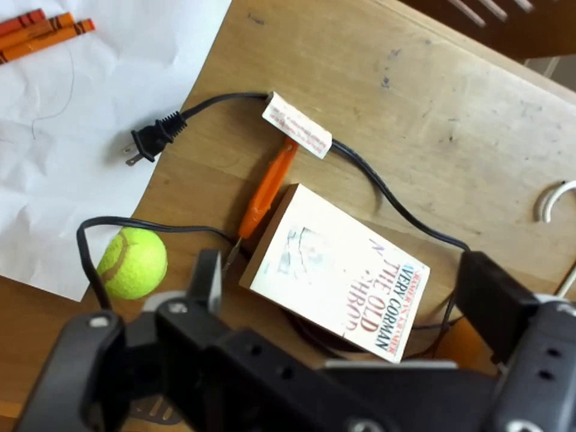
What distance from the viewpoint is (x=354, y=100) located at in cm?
40.2

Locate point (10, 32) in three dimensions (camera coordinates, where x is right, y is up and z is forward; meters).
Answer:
(-0.198, 0.131, 0.300)

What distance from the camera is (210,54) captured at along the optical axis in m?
0.353

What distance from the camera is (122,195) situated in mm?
362

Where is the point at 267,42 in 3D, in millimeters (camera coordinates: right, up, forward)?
(-18, 143, 363)

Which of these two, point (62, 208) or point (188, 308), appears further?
point (62, 208)

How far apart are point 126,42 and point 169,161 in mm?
99

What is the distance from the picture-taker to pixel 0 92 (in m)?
0.313

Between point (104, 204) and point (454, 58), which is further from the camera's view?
point (454, 58)

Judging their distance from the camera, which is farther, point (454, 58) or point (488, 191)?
point (488, 191)

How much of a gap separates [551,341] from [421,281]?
1.228 feet

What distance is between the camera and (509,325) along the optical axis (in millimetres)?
133

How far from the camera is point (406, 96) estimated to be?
1.362ft

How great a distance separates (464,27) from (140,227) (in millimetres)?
586

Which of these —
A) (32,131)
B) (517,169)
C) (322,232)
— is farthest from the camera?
(517,169)

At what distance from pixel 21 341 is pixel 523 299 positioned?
415mm

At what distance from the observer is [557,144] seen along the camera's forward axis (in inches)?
18.97

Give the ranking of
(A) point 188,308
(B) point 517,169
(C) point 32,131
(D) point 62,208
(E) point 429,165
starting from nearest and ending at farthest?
(A) point 188,308 → (C) point 32,131 → (D) point 62,208 → (E) point 429,165 → (B) point 517,169

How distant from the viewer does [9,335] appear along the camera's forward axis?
38.4 cm

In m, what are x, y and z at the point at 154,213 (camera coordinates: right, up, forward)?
(-0.119, 0.002, 0.383)

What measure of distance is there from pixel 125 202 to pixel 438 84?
11.88 inches

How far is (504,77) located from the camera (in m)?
0.438

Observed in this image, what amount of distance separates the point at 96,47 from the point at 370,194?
10.80 inches
